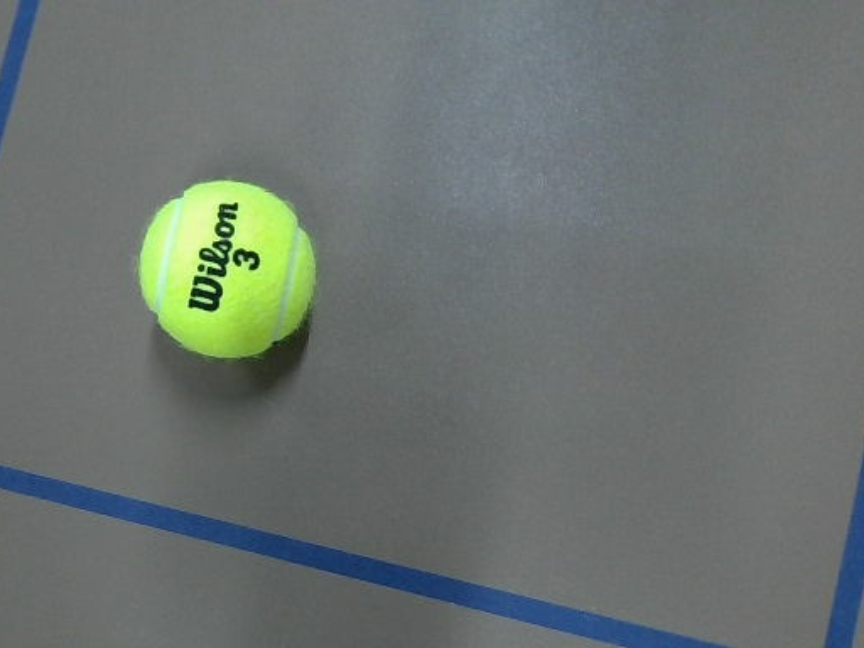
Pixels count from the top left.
- estimated width of the Wilson tennis ball at <226, 269>: 65 mm.
